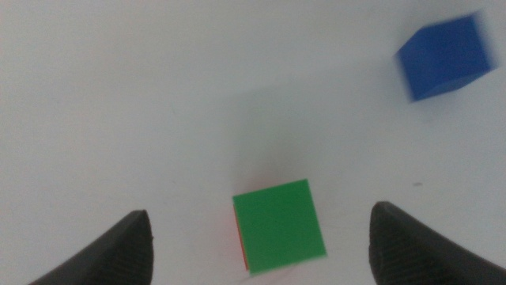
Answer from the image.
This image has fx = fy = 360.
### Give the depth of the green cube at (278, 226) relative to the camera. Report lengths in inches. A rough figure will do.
8 inches

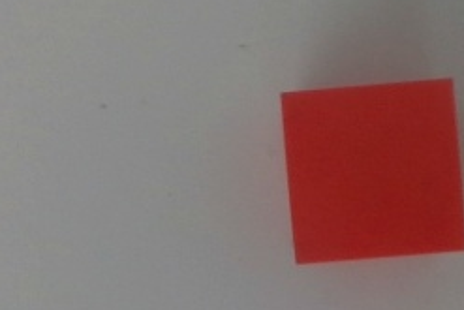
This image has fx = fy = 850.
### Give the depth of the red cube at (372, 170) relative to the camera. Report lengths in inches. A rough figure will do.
9 inches

